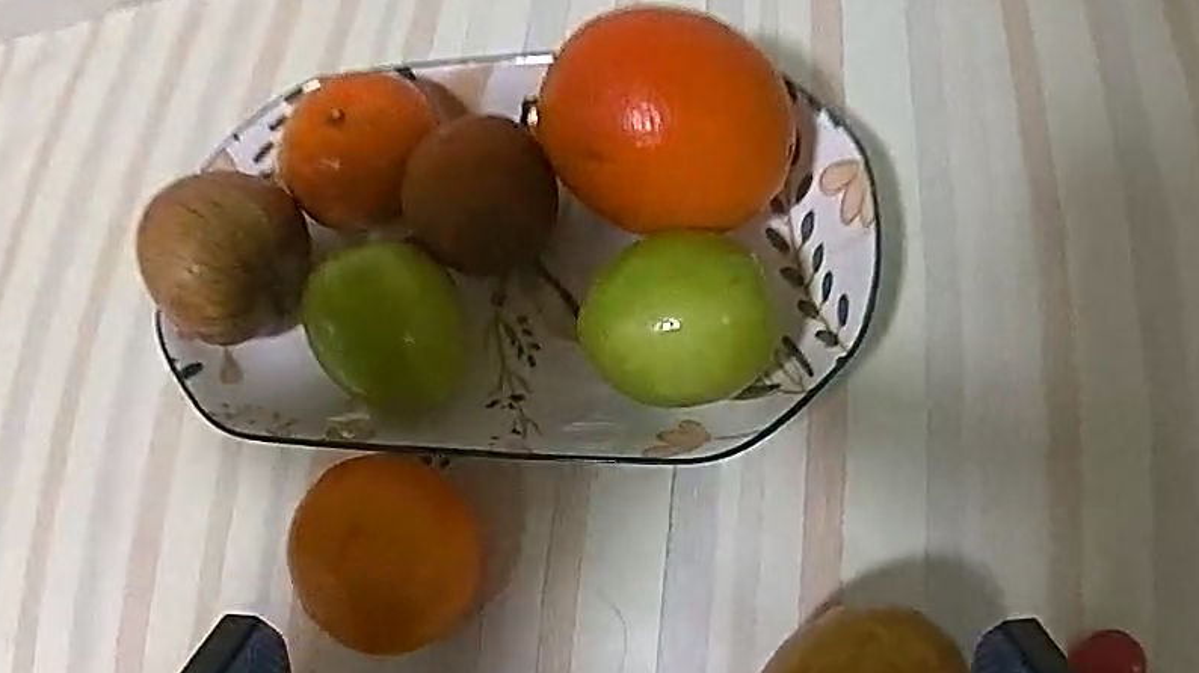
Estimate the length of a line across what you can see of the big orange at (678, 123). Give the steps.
Actual span ≈ 8.2 cm
Edge pixels: (536, 123), (799, 123)
Apparent span = 799 − 536 = 263 px
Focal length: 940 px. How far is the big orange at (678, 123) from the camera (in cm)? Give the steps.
Depth = focal length × actual span ÷ apparent span = 940 × 8.2 ÷ 263 = 29.3 cm
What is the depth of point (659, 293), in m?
0.266
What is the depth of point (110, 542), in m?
0.339
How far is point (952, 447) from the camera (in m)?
0.293
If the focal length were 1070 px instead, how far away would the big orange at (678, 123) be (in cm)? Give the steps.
Depth = focal length × actual span ÷ apparent span = 1070 × 8.2 ÷ 263 = 33.4 cm
